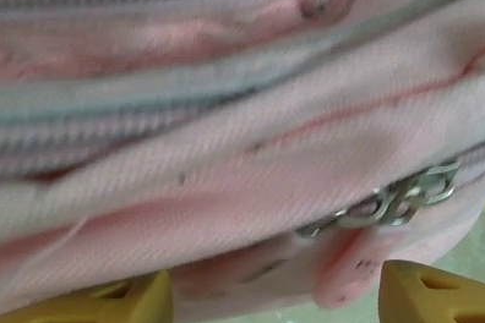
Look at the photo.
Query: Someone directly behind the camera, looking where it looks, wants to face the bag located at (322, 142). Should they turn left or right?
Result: right
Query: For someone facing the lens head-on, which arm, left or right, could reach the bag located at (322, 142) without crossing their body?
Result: left
